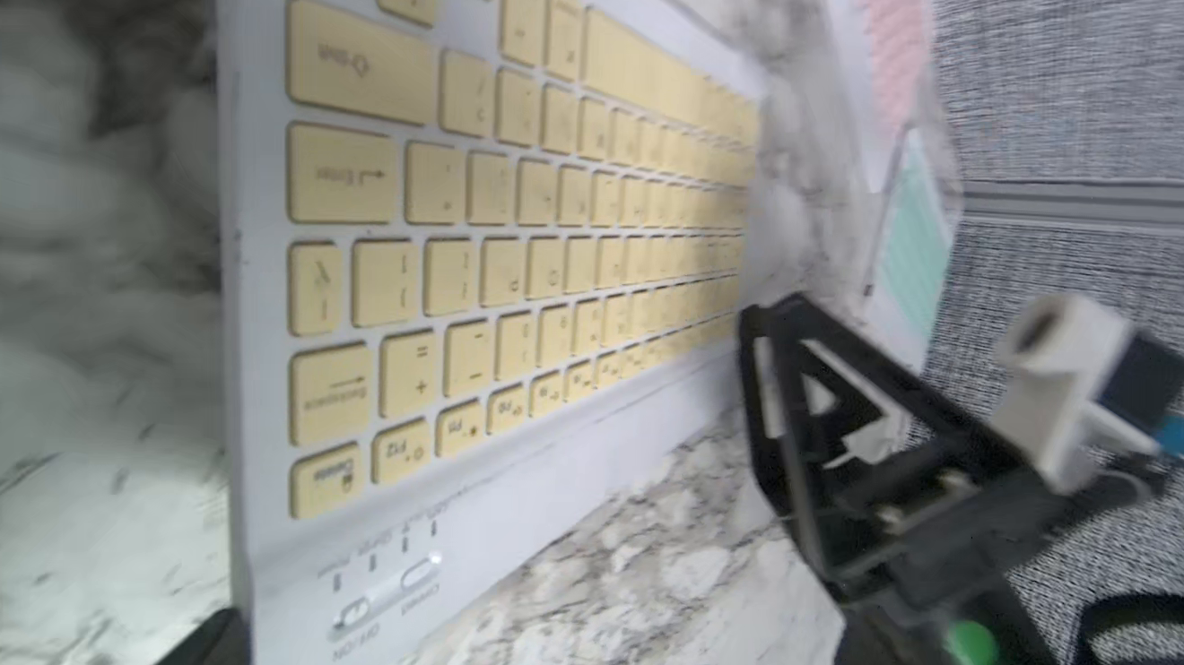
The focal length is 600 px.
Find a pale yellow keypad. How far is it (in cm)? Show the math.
Pixel: (330, 374)
Edges: (330, 349), (330, 439)
Apparent span = 439 - 349 = 90 px
Actual span ≈ 1.8 cm
Distance from the camera = focal length · actual span / apparent span = 600 · 1.8 / 90 = 12.0 cm
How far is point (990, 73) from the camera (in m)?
0.552
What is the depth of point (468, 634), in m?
0.192
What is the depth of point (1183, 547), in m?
0.560
